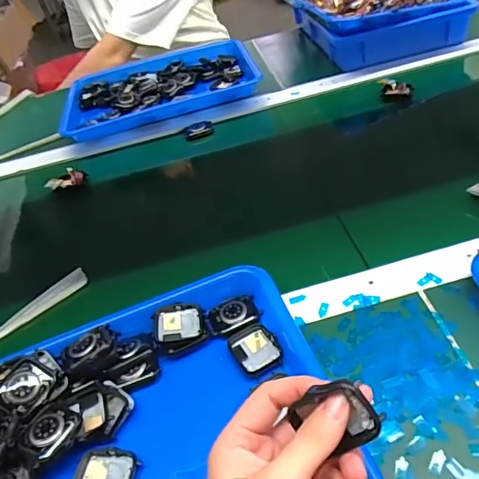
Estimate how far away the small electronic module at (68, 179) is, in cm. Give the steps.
Edges: (43, 185), (88, 175)
Physical span ≈ 6.7 cm
Span in pixels = sqrt((88 - 43)^2 + (185 - 175)^2) = 46 px
Focal length ≈ 470 px
Depth = focal length * physical span / span in pixels = 470 * 6.7 / 46 = 68.5 cm
